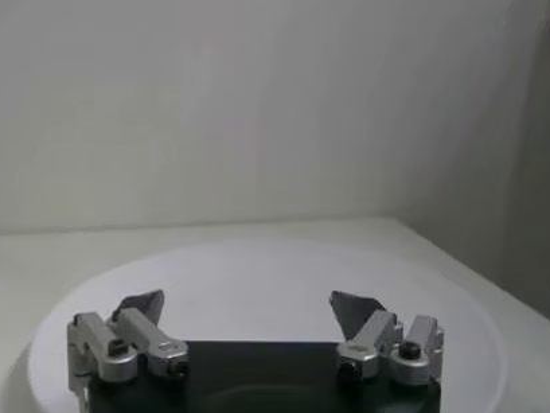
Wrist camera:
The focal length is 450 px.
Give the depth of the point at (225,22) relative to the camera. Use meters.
The depth is 0.614 m.
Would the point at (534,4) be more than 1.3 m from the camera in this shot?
no
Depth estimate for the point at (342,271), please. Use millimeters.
Its depth is about 449 mm.
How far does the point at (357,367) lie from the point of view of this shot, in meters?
About 0.149 m from the camera.
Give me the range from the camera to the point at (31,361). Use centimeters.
The camera is 25.5 cm from the point at (31,361).
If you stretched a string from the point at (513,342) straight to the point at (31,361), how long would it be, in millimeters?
Looks like 349 mm.
